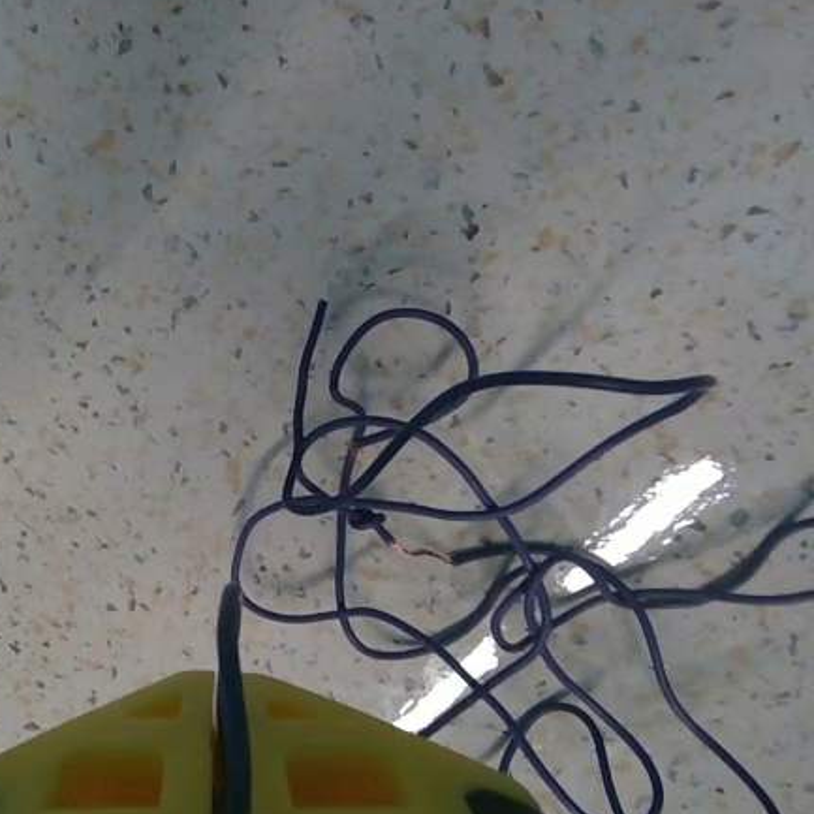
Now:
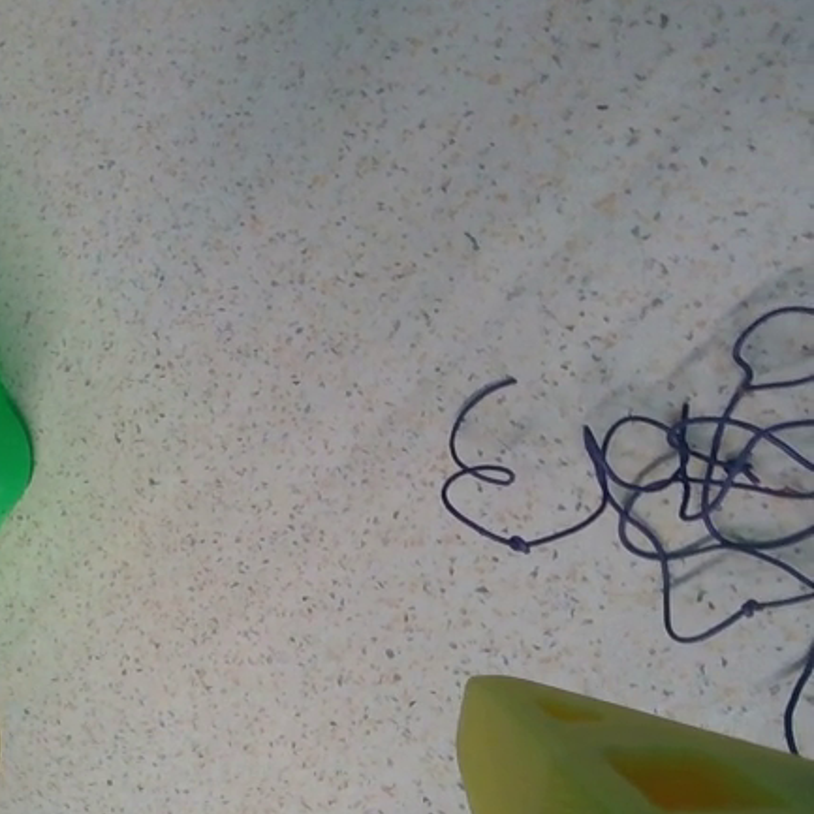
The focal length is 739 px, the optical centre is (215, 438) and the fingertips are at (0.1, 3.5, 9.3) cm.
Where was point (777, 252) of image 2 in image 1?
[332, 224]
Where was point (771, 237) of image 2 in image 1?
[322, 201]
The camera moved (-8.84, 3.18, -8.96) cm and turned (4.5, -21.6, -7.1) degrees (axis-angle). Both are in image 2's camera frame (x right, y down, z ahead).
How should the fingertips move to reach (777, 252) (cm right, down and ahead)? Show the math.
In image 1: (332, 224)
Lens distortion: too large to triangulate
Depth by eye ~ 22.0 cm
Right of the camera ~ 17.0 cm
Down from the camera ~ -5.6 cm
Offset = (right, down, depth) - fingertips = (17.0, -5.6, 22.0) - (0.1, 3.5, 9.3) = (16.9, -9.1, 12.7) cm
Between the fingers? no
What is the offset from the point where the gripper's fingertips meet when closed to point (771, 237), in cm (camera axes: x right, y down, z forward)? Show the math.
In image 1: (322, 201)
Lens distortion: too large to triangulate
Depth by eye ~ 22.0 cm
Right of the camera ~ 16.8 cm
Down from the camera ~ -6.1 cm
Offset = (right, down, depth) - fingertips = (16.8, -6.1, 22.0) - (0.1, 3.5, 9.3) = (16.7, -9.6, 12.7) cm
Between the fingers? no
